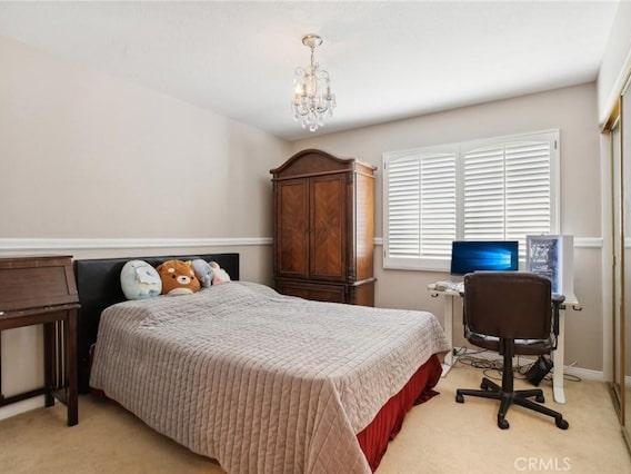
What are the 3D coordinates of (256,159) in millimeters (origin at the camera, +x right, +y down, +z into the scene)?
(-714, -923, 4318)

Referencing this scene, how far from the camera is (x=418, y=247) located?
3.88 metres

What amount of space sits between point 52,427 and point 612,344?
403cm

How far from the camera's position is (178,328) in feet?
7.36

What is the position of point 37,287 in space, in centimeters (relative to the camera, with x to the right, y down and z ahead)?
(-166, 30, 211)

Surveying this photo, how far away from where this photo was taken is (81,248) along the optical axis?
2696 mm

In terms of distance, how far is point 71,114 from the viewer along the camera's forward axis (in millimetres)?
2645

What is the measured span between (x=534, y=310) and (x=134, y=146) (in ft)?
10.6

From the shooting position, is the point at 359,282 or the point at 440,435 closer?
the point at 440,435

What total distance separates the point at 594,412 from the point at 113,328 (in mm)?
3287

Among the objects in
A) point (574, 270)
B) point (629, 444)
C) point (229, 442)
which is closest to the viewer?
point (229, 442)

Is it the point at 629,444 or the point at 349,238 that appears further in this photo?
the point at 349,238

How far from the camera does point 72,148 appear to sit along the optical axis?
8.68ft

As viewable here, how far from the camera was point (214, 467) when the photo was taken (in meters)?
1.86

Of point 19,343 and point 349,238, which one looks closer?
point 19,343

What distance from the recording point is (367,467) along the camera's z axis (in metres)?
1.39

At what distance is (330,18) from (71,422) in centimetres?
294

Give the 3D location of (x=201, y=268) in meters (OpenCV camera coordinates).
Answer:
(-1.00, 0.28, 3.15)

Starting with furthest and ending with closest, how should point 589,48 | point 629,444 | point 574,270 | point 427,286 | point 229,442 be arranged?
1. point 427,286
2. point 574,270
3. point 589,48
4. point 629,444
5. point 229,442

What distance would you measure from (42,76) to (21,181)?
0.77 meters

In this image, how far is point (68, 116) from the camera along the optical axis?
2627 millimetres

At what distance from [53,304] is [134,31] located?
1.77 metres

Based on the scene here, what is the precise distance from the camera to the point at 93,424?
7.39ft
